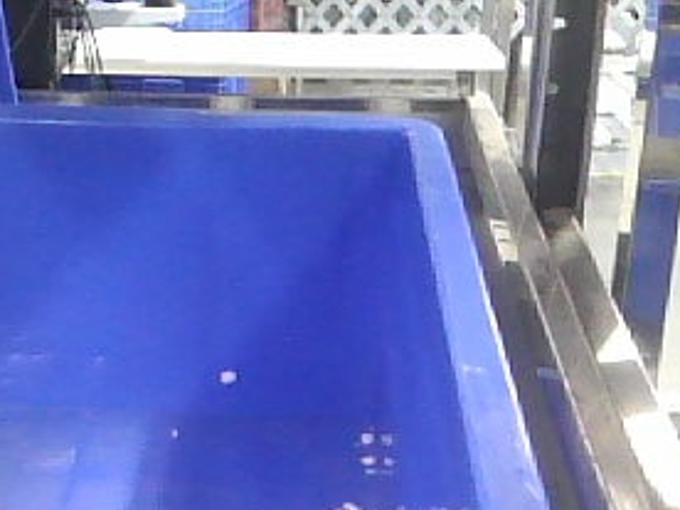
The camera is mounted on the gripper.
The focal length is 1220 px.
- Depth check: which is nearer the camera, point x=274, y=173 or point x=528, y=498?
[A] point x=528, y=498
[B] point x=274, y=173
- A
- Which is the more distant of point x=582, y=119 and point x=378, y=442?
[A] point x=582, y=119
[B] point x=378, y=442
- A
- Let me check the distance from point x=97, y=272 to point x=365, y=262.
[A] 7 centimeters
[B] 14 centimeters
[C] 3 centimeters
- B
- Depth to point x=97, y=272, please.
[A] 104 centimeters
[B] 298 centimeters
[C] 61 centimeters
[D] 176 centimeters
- C
